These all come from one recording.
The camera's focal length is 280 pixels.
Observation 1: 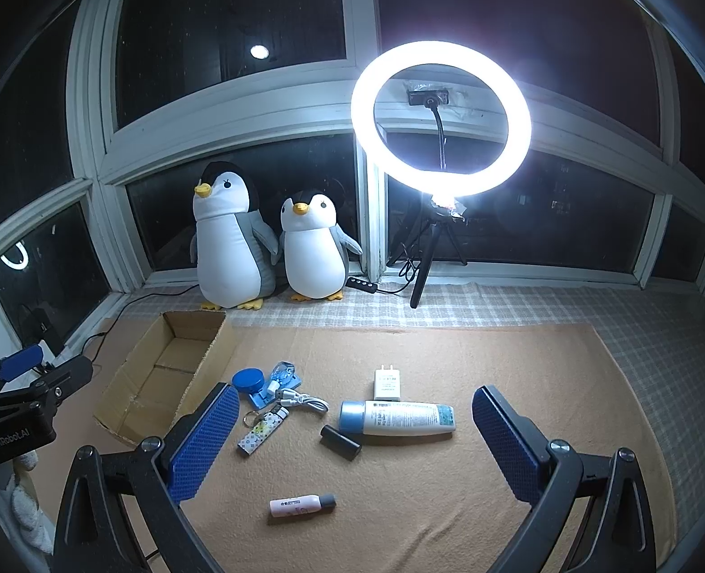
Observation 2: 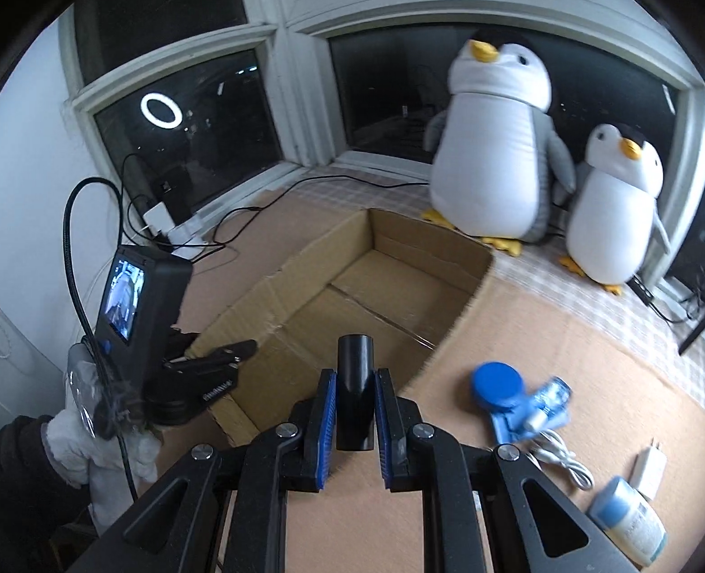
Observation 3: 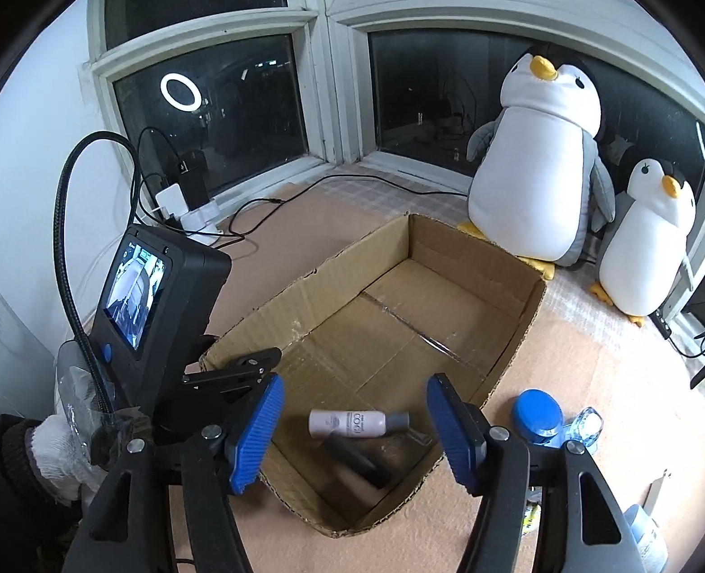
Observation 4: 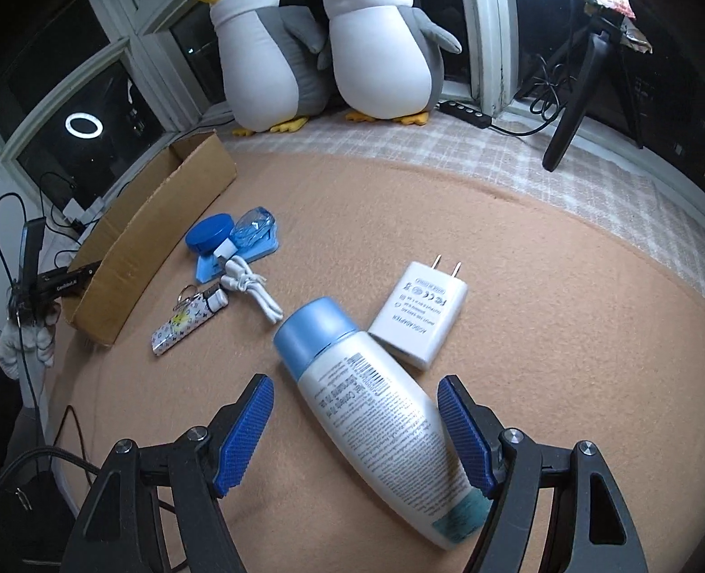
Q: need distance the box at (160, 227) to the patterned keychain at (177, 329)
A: 4.7 inches
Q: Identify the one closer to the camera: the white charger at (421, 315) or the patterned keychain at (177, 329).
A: The white charger
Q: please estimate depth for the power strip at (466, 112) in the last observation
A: 10.0 inches
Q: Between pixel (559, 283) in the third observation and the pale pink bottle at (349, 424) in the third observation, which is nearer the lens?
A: The pale pink bottle at (349, 424) in the third observation
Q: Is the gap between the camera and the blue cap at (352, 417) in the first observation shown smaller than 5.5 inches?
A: Nope
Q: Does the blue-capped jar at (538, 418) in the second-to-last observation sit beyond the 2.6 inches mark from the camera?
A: Yep
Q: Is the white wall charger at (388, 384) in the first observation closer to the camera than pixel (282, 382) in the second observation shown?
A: Nope
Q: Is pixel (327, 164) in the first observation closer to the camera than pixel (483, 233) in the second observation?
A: Nope
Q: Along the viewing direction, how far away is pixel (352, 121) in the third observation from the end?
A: 21.6 inches
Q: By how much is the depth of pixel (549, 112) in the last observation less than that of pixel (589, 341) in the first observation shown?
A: 6.4 inches
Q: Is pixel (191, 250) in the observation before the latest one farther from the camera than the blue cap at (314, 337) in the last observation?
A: Nope
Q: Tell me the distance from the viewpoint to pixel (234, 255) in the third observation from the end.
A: 16.1 inches
